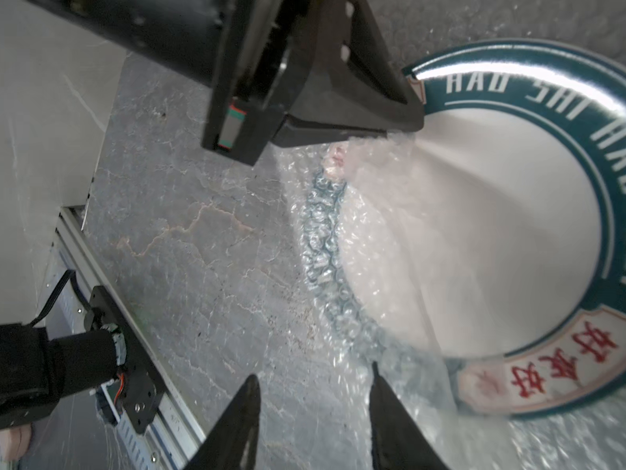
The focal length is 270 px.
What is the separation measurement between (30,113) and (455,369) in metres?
0.64

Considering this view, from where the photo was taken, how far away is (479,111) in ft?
0.48

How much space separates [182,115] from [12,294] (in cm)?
51.3

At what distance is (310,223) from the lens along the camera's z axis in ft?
0.69

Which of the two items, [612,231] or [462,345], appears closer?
[612,231]

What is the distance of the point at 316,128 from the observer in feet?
0.39

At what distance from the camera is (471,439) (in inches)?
5.71

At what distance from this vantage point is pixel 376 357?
0.17m

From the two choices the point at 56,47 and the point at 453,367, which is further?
the point at 56,47

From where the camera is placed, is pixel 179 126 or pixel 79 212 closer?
pixel 179 126

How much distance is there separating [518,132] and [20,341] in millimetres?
445

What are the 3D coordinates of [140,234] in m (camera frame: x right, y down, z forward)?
(-0.226, -0.001, 0.357)

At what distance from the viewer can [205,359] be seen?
27.4cm

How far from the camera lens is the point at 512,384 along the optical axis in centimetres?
13.3

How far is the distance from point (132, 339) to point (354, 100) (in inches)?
14.85

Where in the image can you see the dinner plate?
(507,228)

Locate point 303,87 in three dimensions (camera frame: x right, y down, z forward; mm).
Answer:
(-3, -46, 89)

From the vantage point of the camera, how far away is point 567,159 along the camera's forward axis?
0.12 m
